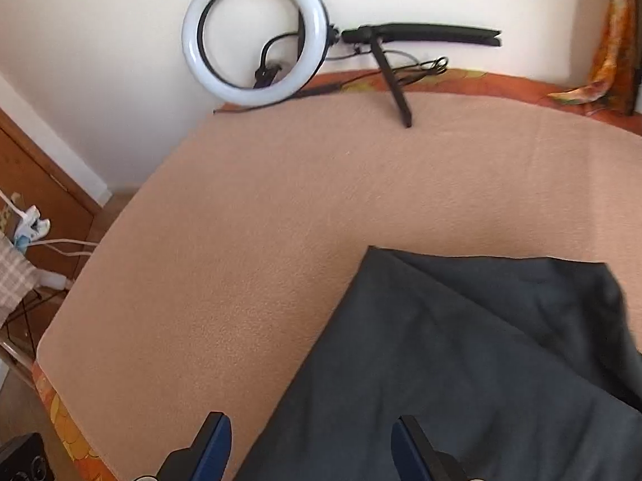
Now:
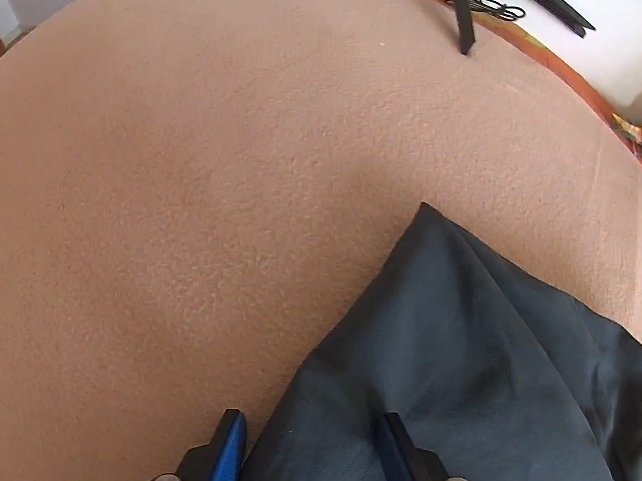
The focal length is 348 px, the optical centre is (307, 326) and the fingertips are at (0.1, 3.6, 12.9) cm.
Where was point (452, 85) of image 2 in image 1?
[399, 157]
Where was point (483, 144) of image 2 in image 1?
[422, 188]
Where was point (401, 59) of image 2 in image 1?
[363, 156]
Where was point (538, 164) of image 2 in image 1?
[469, 180]
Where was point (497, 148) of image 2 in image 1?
[433, 186]
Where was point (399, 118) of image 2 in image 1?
[363, 199]
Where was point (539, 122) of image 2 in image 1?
[471, 147]
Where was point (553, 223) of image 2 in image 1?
[488, 215]
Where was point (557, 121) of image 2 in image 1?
[489, 136]
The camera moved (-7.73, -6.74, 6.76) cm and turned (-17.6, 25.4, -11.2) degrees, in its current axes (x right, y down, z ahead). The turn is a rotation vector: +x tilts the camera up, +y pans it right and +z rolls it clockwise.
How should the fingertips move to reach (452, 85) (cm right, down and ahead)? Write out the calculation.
Same point in image 1: (399, 157)
Lens distortion: too large to triangulate
Depth by eye ≈ 14.2 cm
Right of the camera ≈ 7.9 cm
Down from the camera ≈ -13.0 cm
From the fingertips = (right, down, depth) - fingertips = (7.9, -13.0, 14.2) - (0.1, 3.6, 12.9) = (7.8, -16.6, 1.3) cm
Between the fingers? no
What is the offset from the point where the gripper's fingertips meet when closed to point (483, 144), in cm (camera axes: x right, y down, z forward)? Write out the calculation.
Same point in image 1: (422, 188)
Lens distortion: too large to triangulate
Depth by eye ≈ 13.8 cm
Right of the camera ≈ 8.7 cm
Down from the camera ≈ -9.0 cm
From the fingertips = (right, down, depth) - fingertips = (8.7, -9.0, 13.8) - (0.1, 3.6, 12.9) = (8.6, -12.6, 0.9) cm
Between the fingers? no
